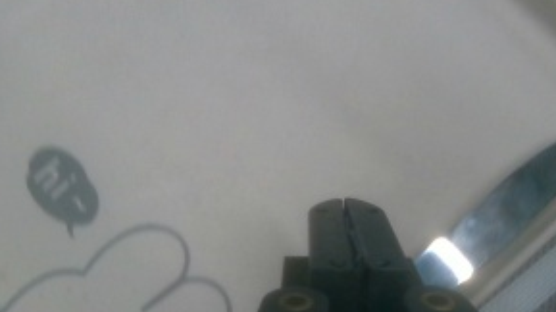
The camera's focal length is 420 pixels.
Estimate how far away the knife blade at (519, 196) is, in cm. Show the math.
True size ≈ 1.7 cm
Edge pixels: (504, 179), (537, 216)
Size in pixels = √((537 - 504)² + (216 - 179)²) = 50 px
Distance from the camera = focal length × true size / size in pixels = 420 × 1.7 / 50 = 14.3 cm
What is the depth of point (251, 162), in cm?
14.7
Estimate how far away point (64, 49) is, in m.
0.156
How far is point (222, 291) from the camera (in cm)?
13.7
